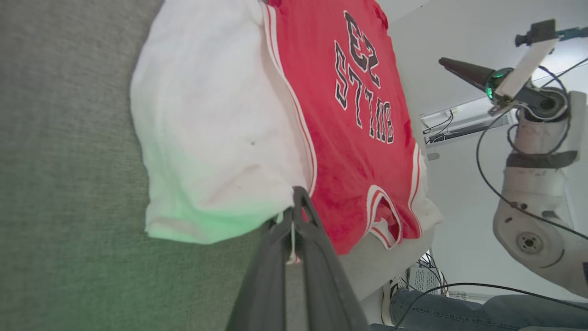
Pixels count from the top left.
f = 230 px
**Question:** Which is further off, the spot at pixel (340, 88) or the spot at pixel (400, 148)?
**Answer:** the spot at pixel (400, 148)

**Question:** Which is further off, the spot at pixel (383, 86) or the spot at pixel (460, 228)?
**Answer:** the spot at pixel (460, 228)

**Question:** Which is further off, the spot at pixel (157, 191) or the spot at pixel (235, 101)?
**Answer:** the spot at pixel (235, 101)

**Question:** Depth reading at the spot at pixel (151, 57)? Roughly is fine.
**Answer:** 10 centimeters

